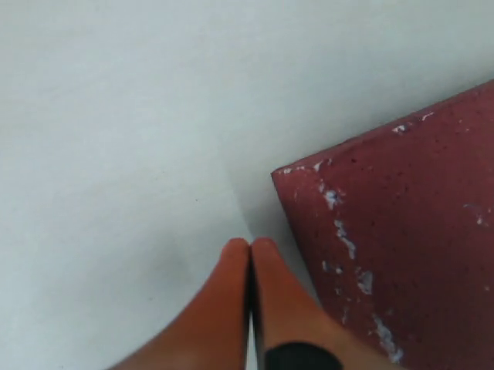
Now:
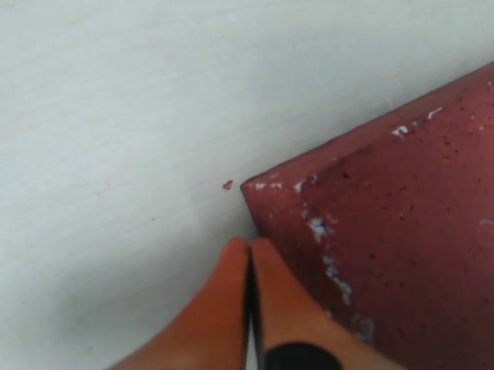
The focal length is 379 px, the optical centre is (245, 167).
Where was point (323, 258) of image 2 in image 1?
[335, 222]
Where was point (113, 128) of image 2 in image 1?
[170, 126]
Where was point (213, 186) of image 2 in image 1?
[247, 173]
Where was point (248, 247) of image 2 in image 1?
on the gripper
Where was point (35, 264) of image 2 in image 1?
[111, 228]
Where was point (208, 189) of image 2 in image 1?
[243, 176]
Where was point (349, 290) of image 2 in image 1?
[353, 248]
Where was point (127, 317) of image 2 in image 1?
[180, 274]
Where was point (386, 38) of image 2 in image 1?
[392, 54]
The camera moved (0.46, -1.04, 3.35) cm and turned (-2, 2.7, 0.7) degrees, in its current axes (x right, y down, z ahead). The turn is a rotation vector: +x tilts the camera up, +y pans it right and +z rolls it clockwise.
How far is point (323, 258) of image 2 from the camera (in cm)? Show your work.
In image 1: (335, 222)
Lens distortion: small
Corrected for the turn = (335, 222) rotated by (2, -2.7, -0.7) degrees = (317, 207)
Shift in y = 207 - 258 = -51 px
Pixels from centre = 207 - 167 = 40 px
Depth = (focal length * move down - pixels from centre * move ahead) / shift = (379 * (-1.04) - 40 * 3.35) / (-51) = (-394.16 - 134) / (-51) = -528.16 / (-51) = 10.4 cm
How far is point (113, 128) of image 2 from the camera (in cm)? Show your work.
In image 1: (170, 126)
Lens distortion: small
Corrected for the turn = (170, 126) rotated by (2, -2.7, -0.7) degrees = (150, 113)
Shift in x = 150 - 113 = 37 px
Pixels from centre = 150 - 245 = -95 px
Depth = (focal length * move right - pixels from centre * move ahead) / shift = (379 * 0.46 - (-95) * 3.35) / 37 = (174.34 - (-318.25)) / 37 = 492.59 / 37 = 13.3 cm
